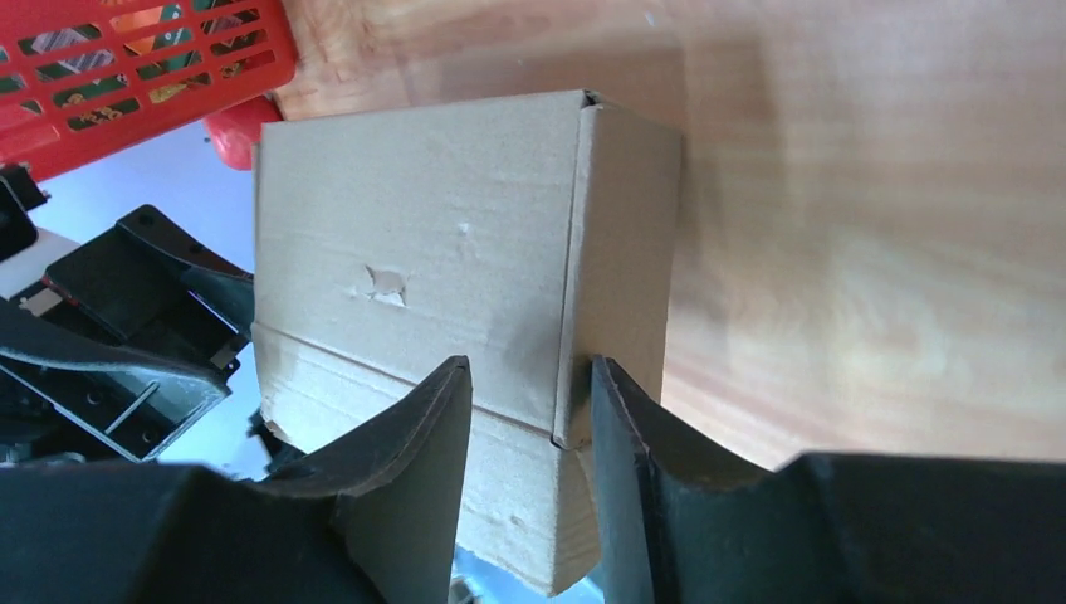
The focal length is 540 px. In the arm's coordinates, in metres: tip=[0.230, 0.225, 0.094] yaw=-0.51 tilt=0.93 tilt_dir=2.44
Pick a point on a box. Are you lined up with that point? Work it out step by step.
Box: at (464, 220)
Spot straight below the gripper: (511, 361)
Error right in the image ~ -0.036 m
Error up in the image ~ 0.025 m
Image right, in the arm's axes = (cos(yaw), sin(yaw)) = (cos(-0.51), sin(-0.51)) = (0.873, -0.488)
Image up, in the arm's axes = (-sin(yaw), cos(yaw)) = (0.488, 0.873)
Move = error right * image right + error up * image up = -0.036 * (0.873, -0.488) + 0.025 * (0.488, 0.873) = (-0.019, 0.039) m
New position = tip + move = (0.230, 0.225) + (-0.019, 0.039) = (0.211, 0.264) m
Distance to move = sqrt((-0.019)**2 + 0.039**2) = 0.043 m
Lined up (within 0.02 m)? 0.043 >= 0.02, so no
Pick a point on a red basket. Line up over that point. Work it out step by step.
Red basket: at (120, 68)
Spot straight below the gripper: (511, 361)
Error right in the image ~ -0.360 m
Error up in the image ~ 0.000 m
Image right, in the arm's axes = (cos(yaw), sin(yaw)) = (cos(-0.51), sin(-0.51)) = (0.873, -0.488)
Image up, in the arm's axes = (-sin(yaw), cos(yaw)) = (0.488, 0.873)
Move = error right * image right + error up * image up = -0.360 * (0.873, -0.488) + 0.000 * (0.488, 0.873) = (-0.314, 0.176) m
New position = tip + move = (0.230, 0.225) + (-0.314, 0.176) = (-0.084, 0.401) m
Distance to move = sqrt((-0.314)**2 + 0.176**2) = 0.360 m
Lined up to begin with (within 0.02 m)? 0.360 >= 0.02, so no
